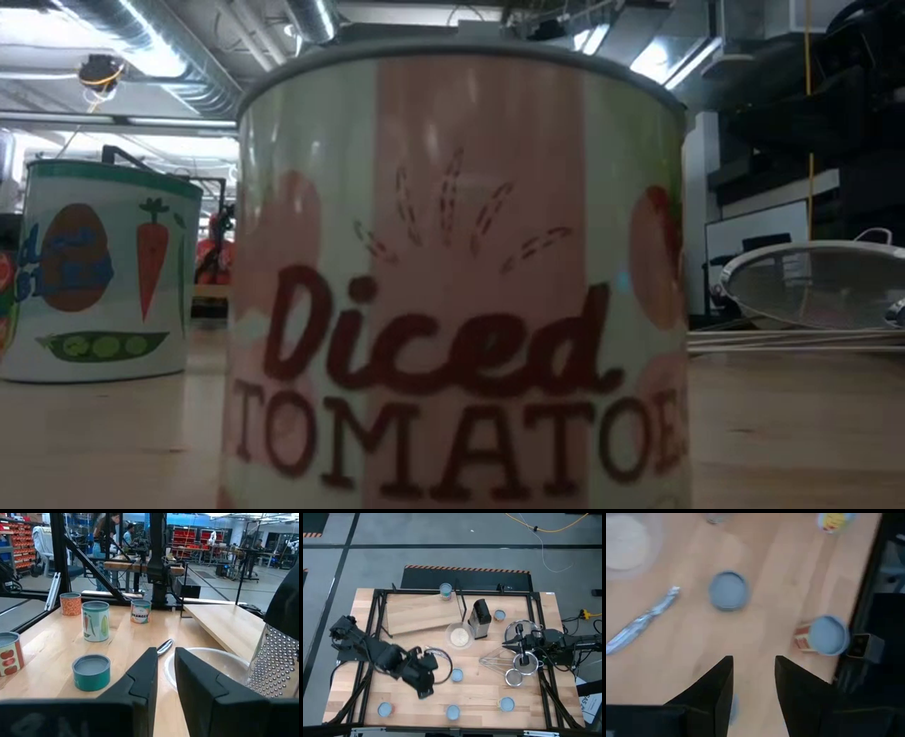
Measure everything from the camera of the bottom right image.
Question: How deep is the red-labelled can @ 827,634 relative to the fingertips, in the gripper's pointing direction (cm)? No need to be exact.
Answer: Approx. 20 centimetres.

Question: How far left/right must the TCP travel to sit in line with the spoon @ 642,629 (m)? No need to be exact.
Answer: Close to 0.17 metres to the left.

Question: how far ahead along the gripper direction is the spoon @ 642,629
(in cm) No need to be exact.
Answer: 22 centimetres more.

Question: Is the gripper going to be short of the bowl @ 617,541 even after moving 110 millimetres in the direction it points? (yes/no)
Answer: yes

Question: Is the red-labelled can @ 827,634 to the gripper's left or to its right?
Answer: Right!

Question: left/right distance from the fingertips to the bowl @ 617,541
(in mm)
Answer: Around 211 millimetres to the left.

